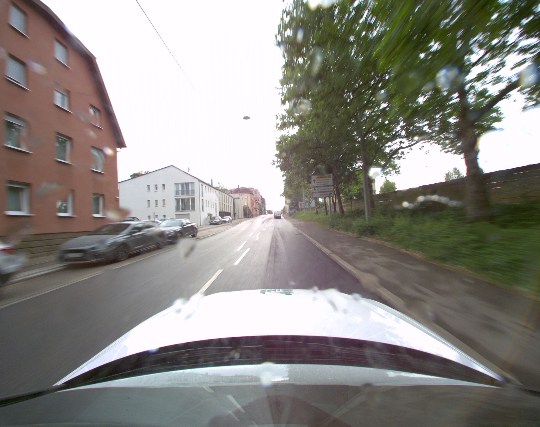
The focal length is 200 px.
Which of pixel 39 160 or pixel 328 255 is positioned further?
pixel 39 160

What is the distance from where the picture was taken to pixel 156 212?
118 ft

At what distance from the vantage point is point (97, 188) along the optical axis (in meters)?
13.2

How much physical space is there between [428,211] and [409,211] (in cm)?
102

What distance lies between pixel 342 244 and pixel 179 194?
34.1m

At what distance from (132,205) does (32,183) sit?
97.4ft

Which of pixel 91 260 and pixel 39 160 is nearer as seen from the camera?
pixel 91 260

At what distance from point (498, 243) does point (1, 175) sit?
17050 mm

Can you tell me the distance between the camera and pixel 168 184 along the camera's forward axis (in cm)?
3604

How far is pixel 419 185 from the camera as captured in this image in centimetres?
1387

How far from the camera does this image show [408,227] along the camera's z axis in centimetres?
834

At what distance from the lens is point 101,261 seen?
674cm

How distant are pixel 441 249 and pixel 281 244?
6.24 m

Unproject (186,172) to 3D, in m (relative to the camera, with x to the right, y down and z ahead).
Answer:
(-15.47, -6.88, 35.88)

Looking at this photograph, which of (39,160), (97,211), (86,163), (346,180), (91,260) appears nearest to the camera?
(91,260)

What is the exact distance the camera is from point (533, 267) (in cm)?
342

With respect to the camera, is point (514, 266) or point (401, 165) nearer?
point (514, 266)

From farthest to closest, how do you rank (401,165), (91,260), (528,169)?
(401,165) > (528,169) > (91,260)

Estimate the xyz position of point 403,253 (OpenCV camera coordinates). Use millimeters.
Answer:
(4152, 1295, 6483)

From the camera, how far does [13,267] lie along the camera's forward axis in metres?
4.17

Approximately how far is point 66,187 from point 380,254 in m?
15.9

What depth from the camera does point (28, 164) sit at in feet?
31.2

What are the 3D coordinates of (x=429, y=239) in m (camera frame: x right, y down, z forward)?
(4.81, 0.81, 6.26)
